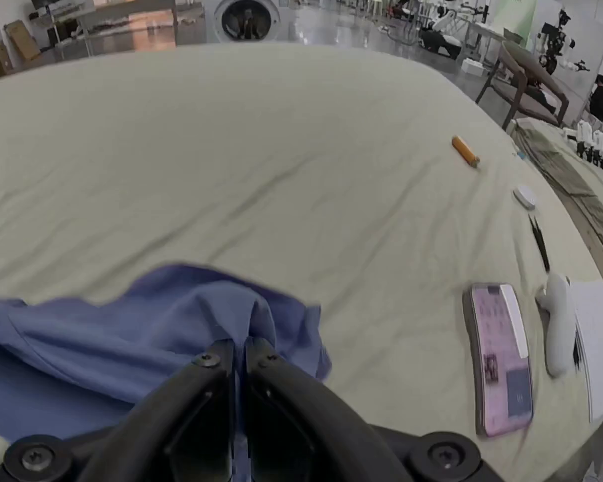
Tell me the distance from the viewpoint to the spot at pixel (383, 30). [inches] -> approximately 172.6 in
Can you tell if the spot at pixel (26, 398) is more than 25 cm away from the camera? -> nope
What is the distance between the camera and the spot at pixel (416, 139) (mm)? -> approximately 491 mm
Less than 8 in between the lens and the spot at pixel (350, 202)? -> nope
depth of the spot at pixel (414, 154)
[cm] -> approximately 45.6 cm
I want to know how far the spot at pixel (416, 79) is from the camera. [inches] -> approximately 29.5 in
